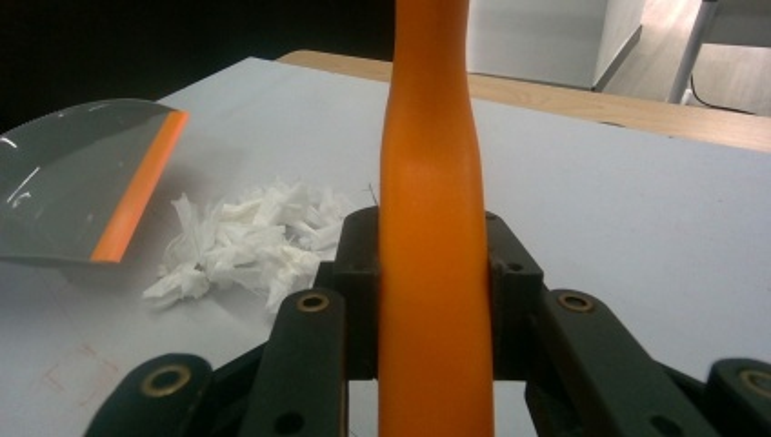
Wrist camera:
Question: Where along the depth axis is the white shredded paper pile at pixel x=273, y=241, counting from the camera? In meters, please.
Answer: 0.26

